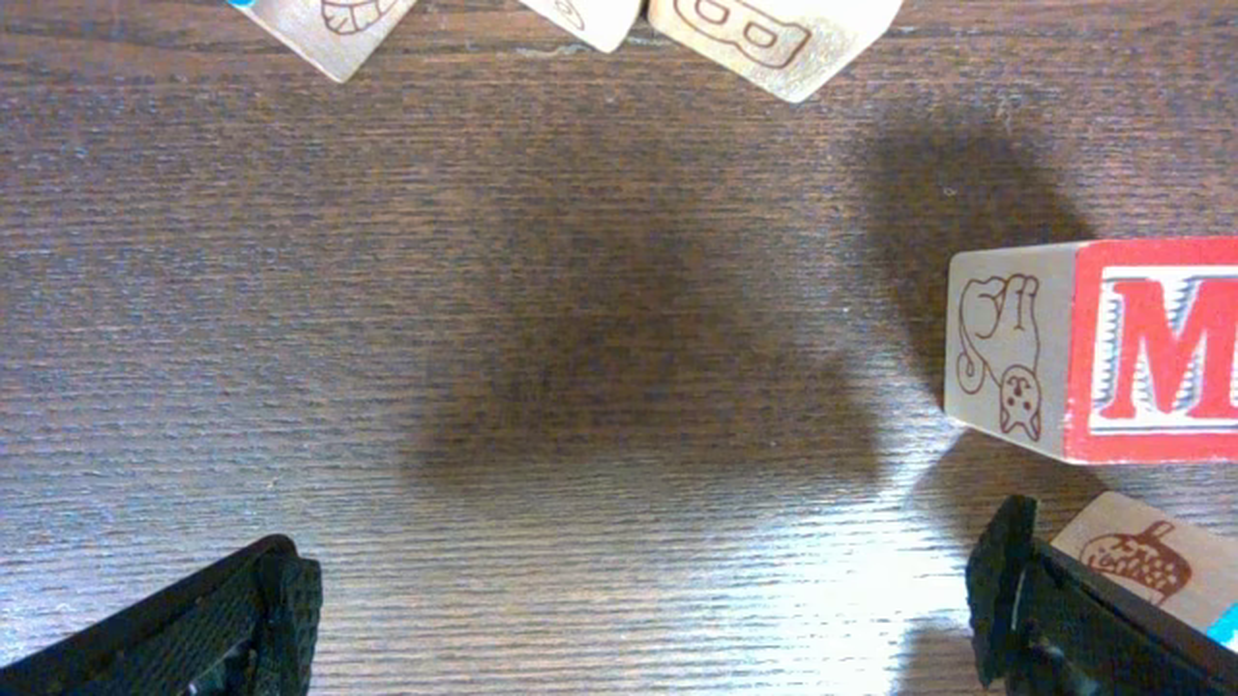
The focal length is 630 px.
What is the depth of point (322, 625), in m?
0.117
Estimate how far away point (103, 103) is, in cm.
10.6
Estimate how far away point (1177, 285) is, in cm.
8.3
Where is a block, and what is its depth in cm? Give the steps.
Pixel: (1090, 321)
Edge pixels: (1090, 242), (1090, 463)
Size in pixels = 463 - 242 = 221 px
Physical size ~ 3.0 cm
Depth = focal length * physical size / size in pixels = 630 * 3.0 / 221 = 8.6 cm
